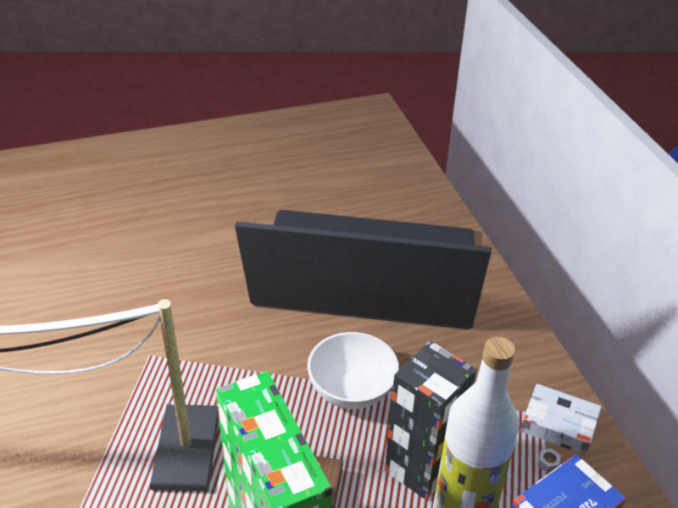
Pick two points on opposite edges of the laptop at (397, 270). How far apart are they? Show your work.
True size ~ 33.7 cm
Edge pixels: (241, 254), (483, 280)
Size in pixels = sqrt((483 - 241)**2 + (280 - 254)**2) = 243 px
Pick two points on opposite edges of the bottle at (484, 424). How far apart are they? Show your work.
True size ~ 7.4 cm
Edge pixels: (448, 418), (517, 431)
Size in pixels = sqrt((517 - 448)**2 + (431 - 418)**2) = 70 px
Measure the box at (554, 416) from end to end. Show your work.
True size ~ 8.8 cm
Edge pixels: (528, 407), (594, 430)
Size in pixels = sqrt((594 - 528)**2 + (430 - 407)**2) = 70 px
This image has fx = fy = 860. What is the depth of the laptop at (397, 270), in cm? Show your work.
Distance = focal length * true size / size in pixels = 860 * 33.7 / 243 = 119.3 cm
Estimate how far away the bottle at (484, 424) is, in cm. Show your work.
Distance = focal length * true size / size in pixels = 860 * 7.4 / 70 = 90.9 cm
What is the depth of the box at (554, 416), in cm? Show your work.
Distance = focal length * true size / size in pixels = 860 * 8.8 / 70 = 108.1 cm
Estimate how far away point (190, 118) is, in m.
3.232
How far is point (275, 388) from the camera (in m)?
0.904
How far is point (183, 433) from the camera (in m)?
1.080
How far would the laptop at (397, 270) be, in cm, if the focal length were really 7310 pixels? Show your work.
Distance = focal length * true size / size in pixels = 7310 * 33.7 / 243 = 1013.8 cm
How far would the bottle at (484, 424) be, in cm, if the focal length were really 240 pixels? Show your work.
Distance = focal length * true size / size in pixels = 240 * 7.4 / 70 = 25.4 cm
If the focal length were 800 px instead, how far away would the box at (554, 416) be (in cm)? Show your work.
Distance = focal length * true size / size in pixels = 800 * 8.8 / 70 = 100.6 cm
